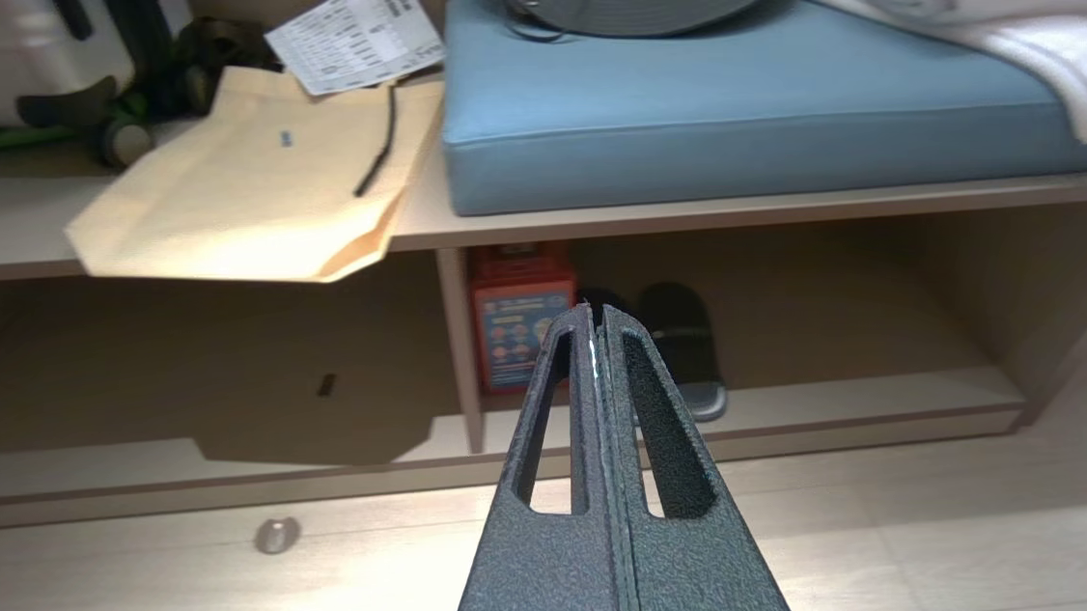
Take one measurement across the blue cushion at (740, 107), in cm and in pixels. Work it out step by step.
Real size ≈ 60.2 cm
Edges: (446, 107), (1062, 107)
Apparent size = 1062 - 446 = 616 px
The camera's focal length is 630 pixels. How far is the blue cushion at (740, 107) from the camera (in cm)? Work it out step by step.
Distance from the camera = focal length · real size / apparent size = 630 · 60.2 / 616 = 61.6 cm
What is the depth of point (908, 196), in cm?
64.1
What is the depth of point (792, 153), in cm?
61.2
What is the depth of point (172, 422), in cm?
89.7
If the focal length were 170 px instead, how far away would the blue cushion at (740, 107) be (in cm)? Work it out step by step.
Distance from the camera = focal length · real size / apparent size = 170 · 60.2 / 616 = 16.6 cm
